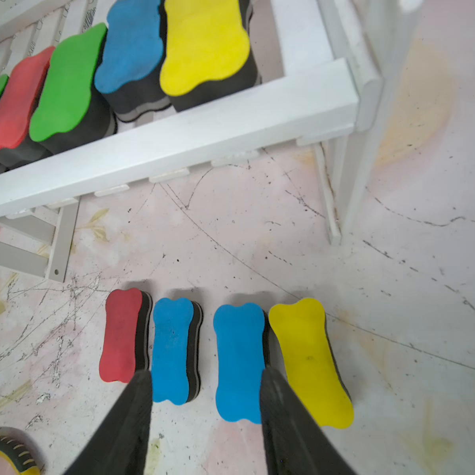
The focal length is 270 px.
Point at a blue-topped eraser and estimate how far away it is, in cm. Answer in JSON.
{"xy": [176, 381], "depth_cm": 19.8}
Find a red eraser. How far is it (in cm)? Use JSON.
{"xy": [128, 304], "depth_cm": 23.7}
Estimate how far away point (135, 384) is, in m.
0.085
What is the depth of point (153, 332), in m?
0.239
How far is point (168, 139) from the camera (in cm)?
11.0
